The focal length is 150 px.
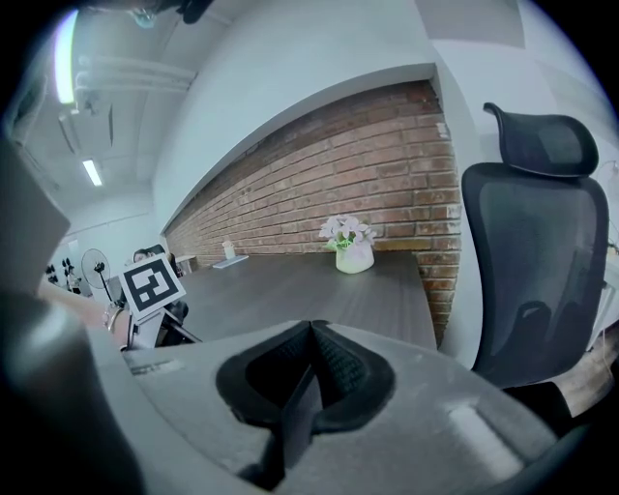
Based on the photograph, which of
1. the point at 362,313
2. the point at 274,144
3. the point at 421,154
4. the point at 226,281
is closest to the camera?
the point at 362,313

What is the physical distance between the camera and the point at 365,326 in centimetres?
22.7

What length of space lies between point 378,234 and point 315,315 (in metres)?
0.447

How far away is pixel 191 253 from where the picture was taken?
6.413 feet

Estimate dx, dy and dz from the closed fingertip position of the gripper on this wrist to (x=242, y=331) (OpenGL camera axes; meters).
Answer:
(-0.135, -0.123, -0.157)

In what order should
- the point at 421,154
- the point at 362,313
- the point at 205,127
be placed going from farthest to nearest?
the point at 205,127, the point at 421,154, the point at 362,313

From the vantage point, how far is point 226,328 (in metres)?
0.274

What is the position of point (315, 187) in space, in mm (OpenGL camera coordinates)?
(26, 287, -662)

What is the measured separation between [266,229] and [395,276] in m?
0.768

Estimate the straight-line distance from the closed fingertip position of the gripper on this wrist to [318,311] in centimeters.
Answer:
20.7

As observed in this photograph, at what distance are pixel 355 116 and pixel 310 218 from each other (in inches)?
20.25

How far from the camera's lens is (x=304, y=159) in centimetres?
65.1

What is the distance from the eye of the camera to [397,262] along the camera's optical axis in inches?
17.72

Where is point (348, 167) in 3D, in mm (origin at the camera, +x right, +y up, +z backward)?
(163, 339, -564)

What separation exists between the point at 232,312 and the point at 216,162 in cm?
98.4

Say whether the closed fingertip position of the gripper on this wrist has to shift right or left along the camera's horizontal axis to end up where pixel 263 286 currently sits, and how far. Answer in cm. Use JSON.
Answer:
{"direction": "left", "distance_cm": 15.1}

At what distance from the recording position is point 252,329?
0.877 ft

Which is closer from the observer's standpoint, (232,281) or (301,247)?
(232,281)

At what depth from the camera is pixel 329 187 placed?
0.629 m

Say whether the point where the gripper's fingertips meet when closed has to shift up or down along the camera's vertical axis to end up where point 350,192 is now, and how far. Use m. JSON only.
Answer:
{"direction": "up", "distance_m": 0.287}

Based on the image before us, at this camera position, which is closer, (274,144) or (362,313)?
(362,313)

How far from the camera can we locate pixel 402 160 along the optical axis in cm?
45.0

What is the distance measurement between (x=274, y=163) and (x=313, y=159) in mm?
256

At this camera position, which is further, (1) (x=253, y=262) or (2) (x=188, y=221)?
(2) (x=188, y=221)

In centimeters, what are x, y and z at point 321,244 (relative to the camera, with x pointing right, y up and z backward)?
(5.6, 1.6, -72.7)

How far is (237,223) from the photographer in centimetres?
105.3

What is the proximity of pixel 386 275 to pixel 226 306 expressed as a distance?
0.468 meters
